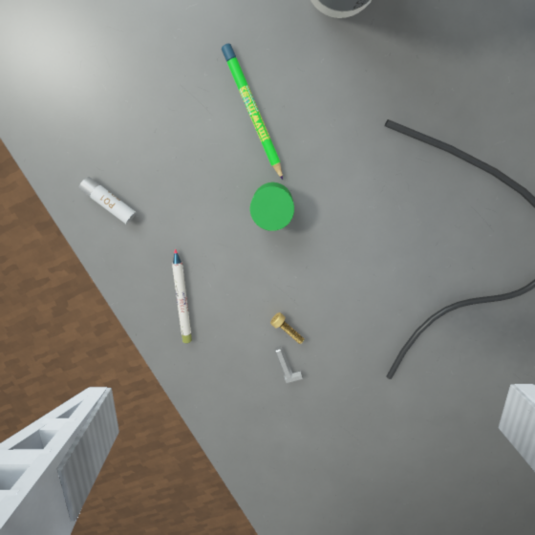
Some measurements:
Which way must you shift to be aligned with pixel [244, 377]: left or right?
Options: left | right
left

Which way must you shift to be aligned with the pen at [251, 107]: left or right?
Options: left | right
left

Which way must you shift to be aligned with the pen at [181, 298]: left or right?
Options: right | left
left

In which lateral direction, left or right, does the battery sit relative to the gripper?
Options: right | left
left

